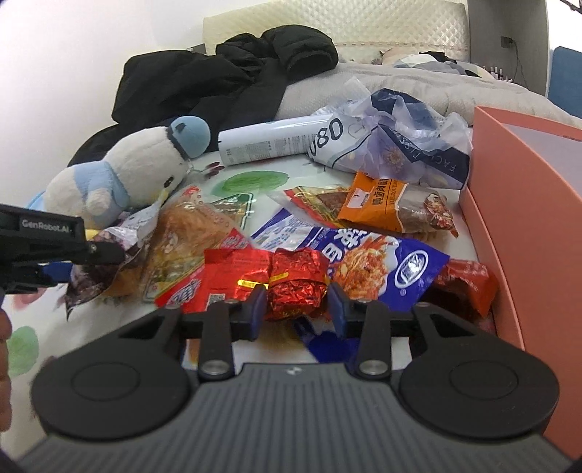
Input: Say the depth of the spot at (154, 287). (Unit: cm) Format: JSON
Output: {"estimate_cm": 22.7}
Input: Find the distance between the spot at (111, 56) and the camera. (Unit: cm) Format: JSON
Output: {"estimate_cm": 113.6}
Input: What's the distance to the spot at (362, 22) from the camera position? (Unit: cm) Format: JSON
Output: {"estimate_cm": 129.7}
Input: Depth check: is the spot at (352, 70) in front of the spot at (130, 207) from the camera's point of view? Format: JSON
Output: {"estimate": false}
